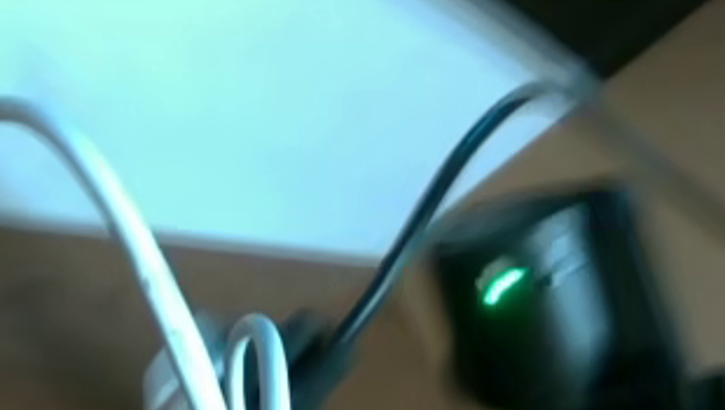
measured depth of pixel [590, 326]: 8.9 in
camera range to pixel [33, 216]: 26.3 in
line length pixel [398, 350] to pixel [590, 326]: 32.9 in
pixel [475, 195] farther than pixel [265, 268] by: 7.5 in
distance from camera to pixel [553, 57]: 37.3 in
